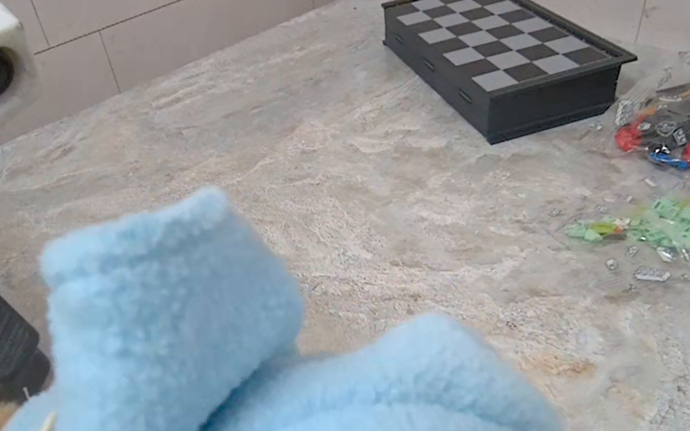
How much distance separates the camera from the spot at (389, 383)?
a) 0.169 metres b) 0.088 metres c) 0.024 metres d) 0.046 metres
b

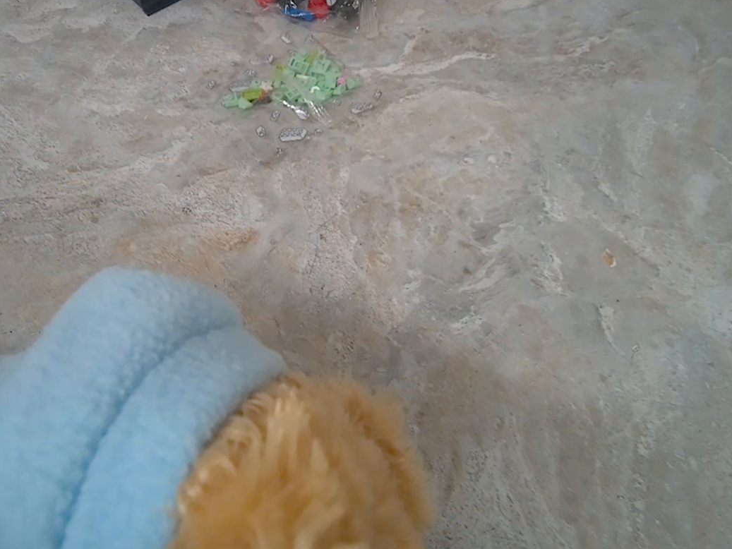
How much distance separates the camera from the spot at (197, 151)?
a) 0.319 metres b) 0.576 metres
a

